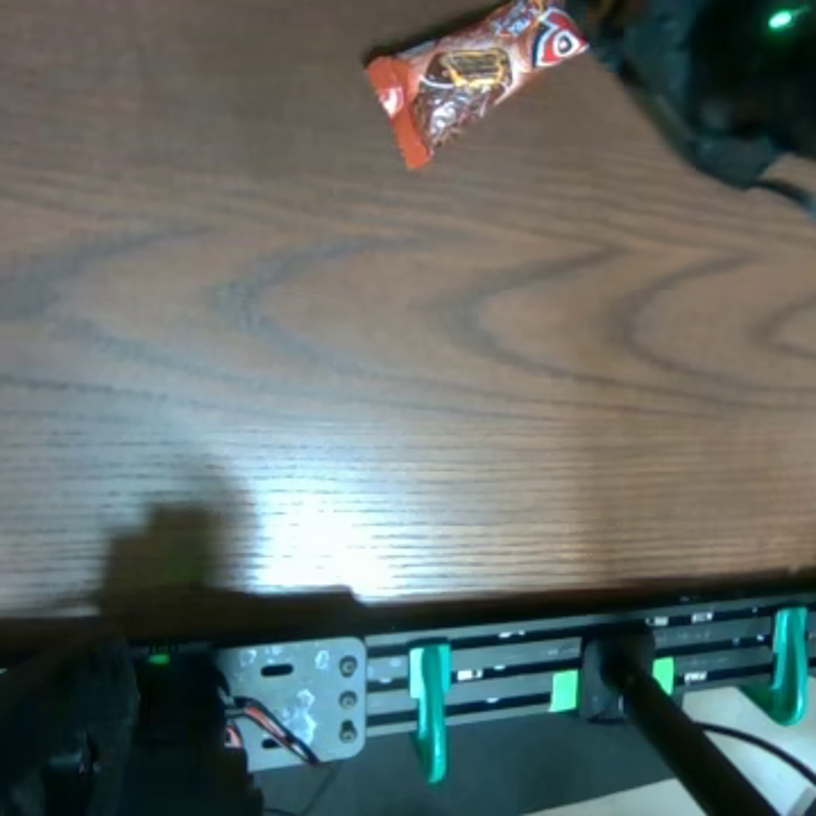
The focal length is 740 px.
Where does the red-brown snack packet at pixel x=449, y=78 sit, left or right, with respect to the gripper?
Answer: Left
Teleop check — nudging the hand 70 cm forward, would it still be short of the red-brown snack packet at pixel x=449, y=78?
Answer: No
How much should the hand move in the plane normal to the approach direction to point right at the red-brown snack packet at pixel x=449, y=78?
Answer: Left: 1.6 cm, up: 6.0 cm
